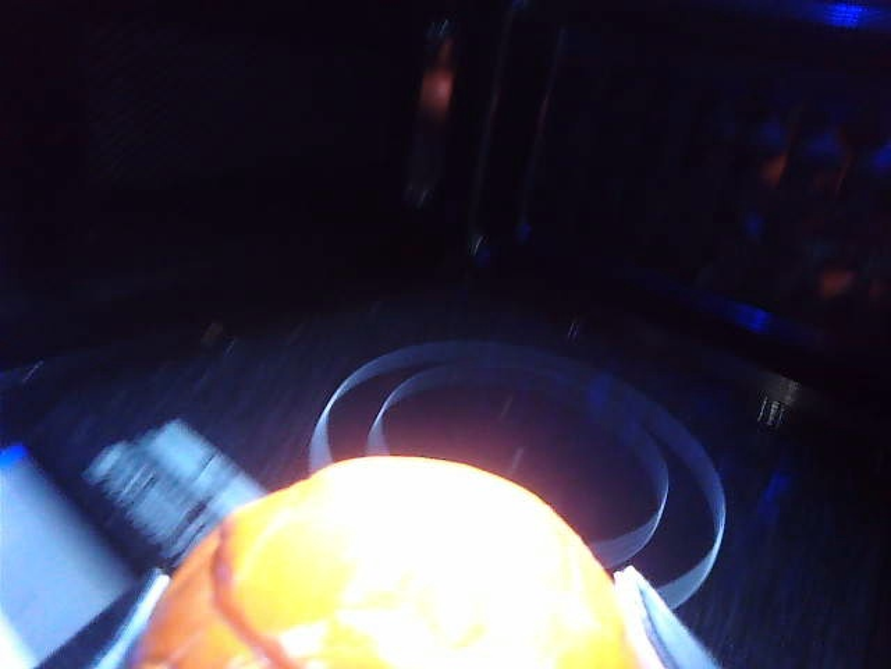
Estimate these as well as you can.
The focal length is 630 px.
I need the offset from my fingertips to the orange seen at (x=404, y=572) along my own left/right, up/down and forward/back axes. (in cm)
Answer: To land the fingertips on the orange seen at (x=404, y=572), translate the gripper 0.4 centimetres right, 2.1 centimetres up and 1.5 centimetres back.
